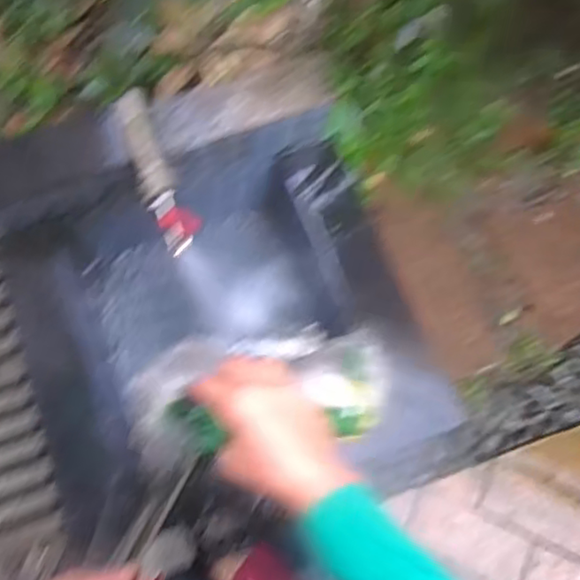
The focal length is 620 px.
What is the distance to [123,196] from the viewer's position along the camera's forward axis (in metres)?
1.015

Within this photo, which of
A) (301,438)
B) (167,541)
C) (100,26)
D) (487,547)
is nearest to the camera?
(301,438)

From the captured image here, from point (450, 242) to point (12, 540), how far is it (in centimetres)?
108.7

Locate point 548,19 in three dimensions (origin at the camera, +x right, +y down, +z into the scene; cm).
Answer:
(59.3, -62.9, 147.0)

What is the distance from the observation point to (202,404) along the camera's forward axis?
1.555ft

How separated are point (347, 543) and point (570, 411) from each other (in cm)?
107.7

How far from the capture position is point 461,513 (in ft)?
4.092

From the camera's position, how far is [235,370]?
501 millimetres

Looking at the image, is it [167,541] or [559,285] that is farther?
[559,285]

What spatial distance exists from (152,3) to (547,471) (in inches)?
44.90

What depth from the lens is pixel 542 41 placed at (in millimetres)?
1493

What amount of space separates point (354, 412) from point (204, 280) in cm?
80.0

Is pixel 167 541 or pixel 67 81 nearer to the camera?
pixel 167 541

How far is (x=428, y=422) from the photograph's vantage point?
1.271 meters

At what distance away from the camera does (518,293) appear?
140.8 cm

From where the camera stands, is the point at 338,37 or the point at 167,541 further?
the point at 338,37

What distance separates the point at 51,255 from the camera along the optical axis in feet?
3.463

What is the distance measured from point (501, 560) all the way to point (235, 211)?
81.9 cm

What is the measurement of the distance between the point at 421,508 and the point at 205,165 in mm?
764

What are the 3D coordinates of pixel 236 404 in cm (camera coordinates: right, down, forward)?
(-4.0, 8.3, 46.2)

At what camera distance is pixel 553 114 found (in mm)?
1436

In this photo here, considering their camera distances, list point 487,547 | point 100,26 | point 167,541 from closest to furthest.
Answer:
point 167,541, point 487,547, point 100,26

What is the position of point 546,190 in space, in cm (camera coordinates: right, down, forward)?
(55.8, -22.1, 142.1)
